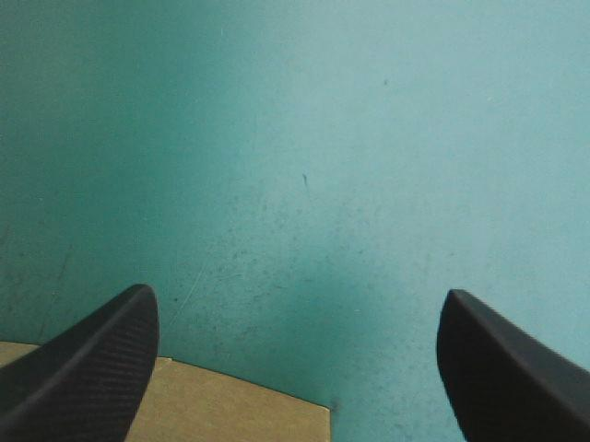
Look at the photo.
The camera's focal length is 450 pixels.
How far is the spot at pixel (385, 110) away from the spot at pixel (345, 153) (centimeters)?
4.2 centimeters

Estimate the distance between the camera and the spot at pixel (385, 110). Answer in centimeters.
31.6 centimeters

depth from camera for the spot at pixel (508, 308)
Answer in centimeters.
28.4 centimeters

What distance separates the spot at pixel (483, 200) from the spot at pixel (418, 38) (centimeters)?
12.4 centimeters

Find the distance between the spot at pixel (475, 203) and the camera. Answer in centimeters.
29.8 centimeters

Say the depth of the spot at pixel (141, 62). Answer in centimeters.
33.5 centimeters

